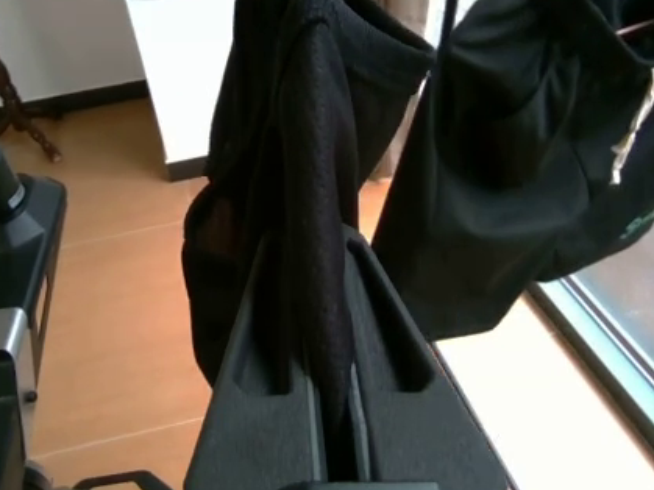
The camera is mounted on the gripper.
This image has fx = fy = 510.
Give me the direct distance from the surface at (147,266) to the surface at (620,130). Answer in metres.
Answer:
1.33 m
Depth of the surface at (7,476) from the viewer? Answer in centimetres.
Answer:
37 cm
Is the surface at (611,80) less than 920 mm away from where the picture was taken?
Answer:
yes
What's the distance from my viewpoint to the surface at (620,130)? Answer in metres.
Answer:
0.51 m
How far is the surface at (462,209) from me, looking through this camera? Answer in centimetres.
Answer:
55 cm
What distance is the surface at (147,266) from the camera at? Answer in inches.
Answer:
60 in
